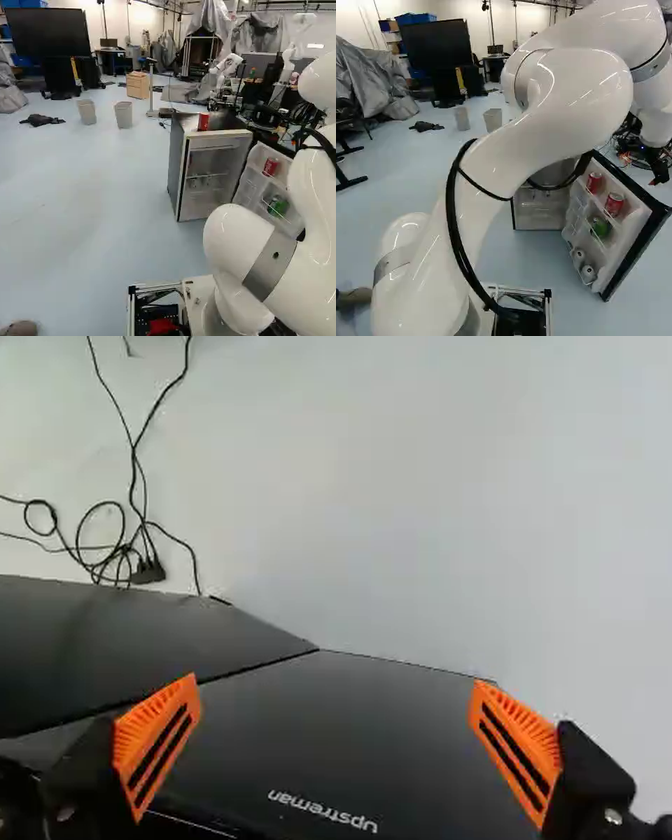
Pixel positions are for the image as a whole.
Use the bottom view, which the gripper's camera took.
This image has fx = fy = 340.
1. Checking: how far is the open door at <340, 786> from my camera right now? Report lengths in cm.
22.5 cm
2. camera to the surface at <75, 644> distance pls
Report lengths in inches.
15.9 in
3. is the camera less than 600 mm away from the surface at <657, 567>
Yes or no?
no
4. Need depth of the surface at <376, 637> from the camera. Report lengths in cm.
92.7 cm
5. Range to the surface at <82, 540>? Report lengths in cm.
127.2 cm
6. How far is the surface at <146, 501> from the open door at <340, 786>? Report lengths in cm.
125.0 cm
